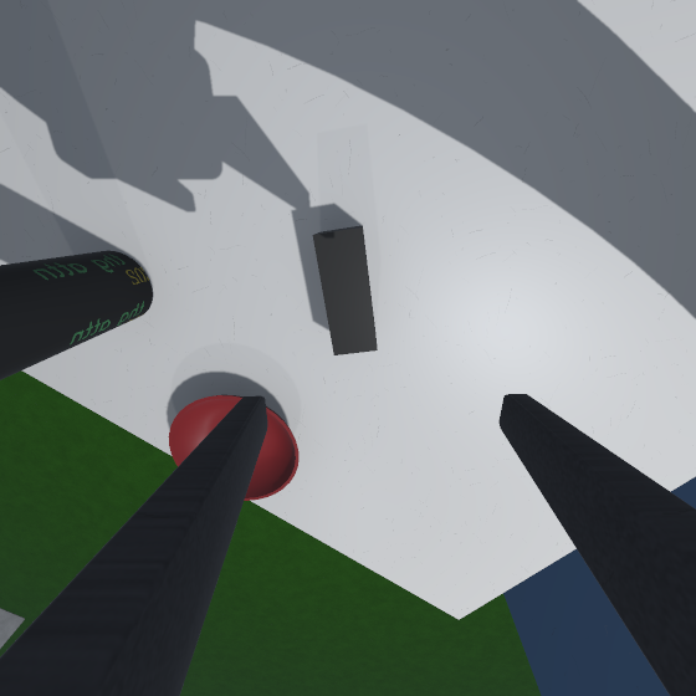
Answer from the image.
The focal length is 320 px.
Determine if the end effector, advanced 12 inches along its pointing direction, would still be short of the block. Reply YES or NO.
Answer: NO
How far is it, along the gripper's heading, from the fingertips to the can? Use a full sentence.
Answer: Measured along the approach axis, the fingertips are short of the can by 3.7 inches.
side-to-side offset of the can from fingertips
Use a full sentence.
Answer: Seen from the wrist camera, the can is offset from the fingertips by 6.5 inches left.
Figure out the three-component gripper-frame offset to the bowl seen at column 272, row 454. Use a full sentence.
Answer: The fingertips will meet the bowl after a gripper-frame move of 3.2 inches left, 6.1 inches down and 6.5 inches forward.
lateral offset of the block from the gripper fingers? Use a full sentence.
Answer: Compared with the fingertips, the block sits off to the side by 0.4 inches left.
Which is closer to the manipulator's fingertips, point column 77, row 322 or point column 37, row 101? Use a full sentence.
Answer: Of point column 37, row 101 and point column 77, row 322, the fingertips are closer to point column 77, row 322.
